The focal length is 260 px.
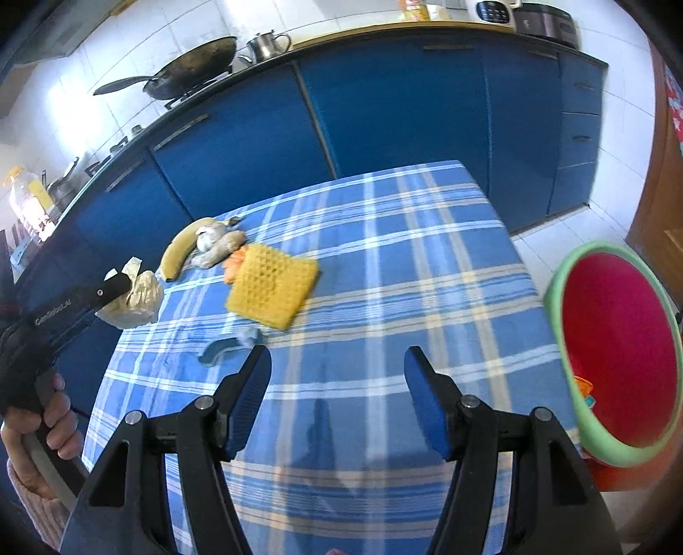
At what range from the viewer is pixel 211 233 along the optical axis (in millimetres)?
357

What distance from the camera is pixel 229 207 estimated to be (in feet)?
1.972

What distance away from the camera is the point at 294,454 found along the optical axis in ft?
0.512

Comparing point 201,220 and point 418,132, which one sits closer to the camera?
point 201,220

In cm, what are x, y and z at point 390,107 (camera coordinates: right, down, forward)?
(11.7, -40.6, 50.3)

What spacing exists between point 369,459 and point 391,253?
0.617 feet

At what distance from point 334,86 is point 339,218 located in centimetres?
36.6

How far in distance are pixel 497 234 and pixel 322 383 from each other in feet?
0.724

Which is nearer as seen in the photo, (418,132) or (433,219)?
(433,219)

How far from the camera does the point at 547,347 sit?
0.483 feet

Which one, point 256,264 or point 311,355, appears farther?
point 256,264

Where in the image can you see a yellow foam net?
(273, 288)

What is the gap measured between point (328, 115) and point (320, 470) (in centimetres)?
61.0

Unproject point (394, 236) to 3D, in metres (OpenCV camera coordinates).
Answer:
(0.058, -0.049, 0.272)

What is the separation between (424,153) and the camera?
60.1cm

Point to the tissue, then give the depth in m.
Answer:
(137, 299), 0.183 m

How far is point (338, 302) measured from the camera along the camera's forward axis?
0.238 metres

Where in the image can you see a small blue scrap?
(231, 345)

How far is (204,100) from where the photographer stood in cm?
40.8

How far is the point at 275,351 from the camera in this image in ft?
0.723
